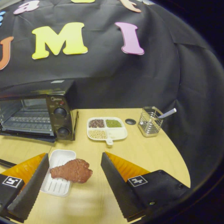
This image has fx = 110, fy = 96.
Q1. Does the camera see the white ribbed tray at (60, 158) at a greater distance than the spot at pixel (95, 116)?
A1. nope

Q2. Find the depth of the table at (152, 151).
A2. 34.2 cm

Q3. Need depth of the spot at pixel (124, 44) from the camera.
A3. 54.3 cm

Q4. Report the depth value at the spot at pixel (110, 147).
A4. 34.9 cm

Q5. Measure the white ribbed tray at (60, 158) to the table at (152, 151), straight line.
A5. 30.8 cm

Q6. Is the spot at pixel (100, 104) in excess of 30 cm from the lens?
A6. yep

